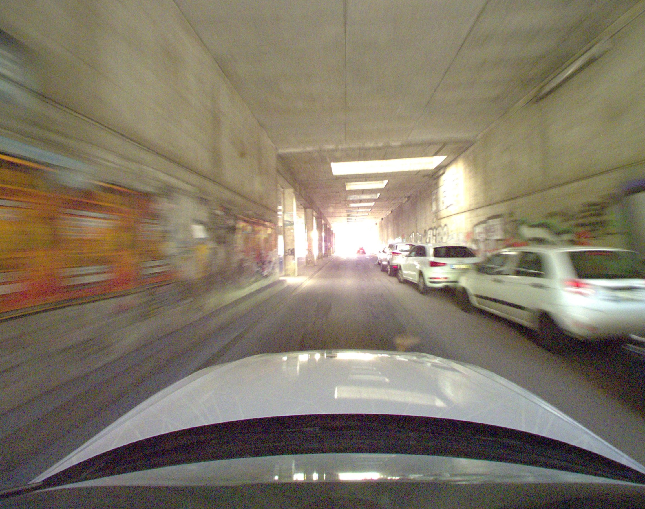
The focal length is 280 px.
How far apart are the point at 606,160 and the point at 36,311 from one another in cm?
808

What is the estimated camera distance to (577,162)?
5425mm

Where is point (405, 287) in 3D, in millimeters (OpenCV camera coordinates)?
(3024, 1150, 10090)

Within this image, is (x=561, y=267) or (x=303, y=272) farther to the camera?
(x=303, y=272)

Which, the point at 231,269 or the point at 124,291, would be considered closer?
the point at 124,291

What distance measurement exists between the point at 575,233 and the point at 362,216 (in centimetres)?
2779

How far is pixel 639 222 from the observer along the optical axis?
4309 mm

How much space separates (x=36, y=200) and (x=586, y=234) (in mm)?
8068

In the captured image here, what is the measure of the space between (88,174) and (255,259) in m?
5.00

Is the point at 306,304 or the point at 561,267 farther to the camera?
the point at 306,304

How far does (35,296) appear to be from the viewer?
230 centimetres

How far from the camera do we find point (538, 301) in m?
4.01

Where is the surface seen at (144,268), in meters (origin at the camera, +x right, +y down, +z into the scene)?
(-2.13, 0.16, 3.49)

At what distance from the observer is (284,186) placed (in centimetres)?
1289

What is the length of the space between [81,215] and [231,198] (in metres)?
3.54

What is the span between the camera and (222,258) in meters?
5.61

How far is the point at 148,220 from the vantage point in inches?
139

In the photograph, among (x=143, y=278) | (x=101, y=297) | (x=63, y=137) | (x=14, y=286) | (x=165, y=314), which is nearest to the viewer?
(x=14, y=286)

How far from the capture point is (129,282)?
10.6 feet

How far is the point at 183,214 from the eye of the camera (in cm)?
430

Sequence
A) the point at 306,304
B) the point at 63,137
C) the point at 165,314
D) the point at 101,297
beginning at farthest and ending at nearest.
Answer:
the point at 306,304 > the point at 165,314 > the point at 101,297 > the point at 63,137

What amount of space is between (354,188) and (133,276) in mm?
15126

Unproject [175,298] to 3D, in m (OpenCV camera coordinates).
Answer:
(-2.07, 0.60, 4.10)
